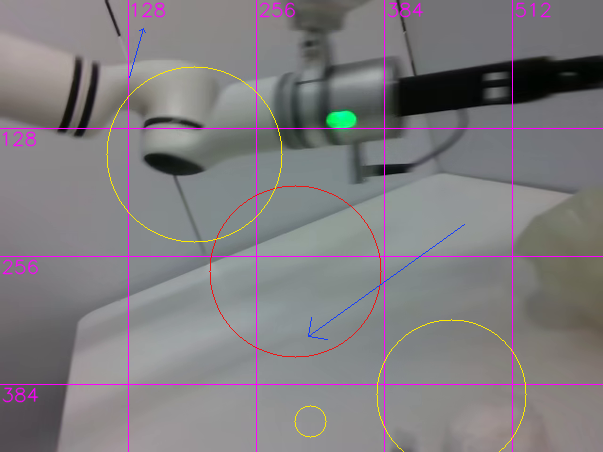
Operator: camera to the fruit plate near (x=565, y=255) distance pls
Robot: 470 millimeters
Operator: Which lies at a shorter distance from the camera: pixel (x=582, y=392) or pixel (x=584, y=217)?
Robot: Pixel (x=582, y=392)
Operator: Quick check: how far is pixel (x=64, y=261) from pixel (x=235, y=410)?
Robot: 459 millimeters
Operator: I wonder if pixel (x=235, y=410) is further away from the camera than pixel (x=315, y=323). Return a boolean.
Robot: False
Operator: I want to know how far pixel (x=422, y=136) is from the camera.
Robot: 918 millimeters
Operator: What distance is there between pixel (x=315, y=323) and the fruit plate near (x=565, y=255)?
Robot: 234 millimeters
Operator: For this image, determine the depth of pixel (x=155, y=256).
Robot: 842 millimeters
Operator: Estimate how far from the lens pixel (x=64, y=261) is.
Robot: 806 millimeters
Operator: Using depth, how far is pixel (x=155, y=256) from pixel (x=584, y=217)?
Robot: 580 millimeters
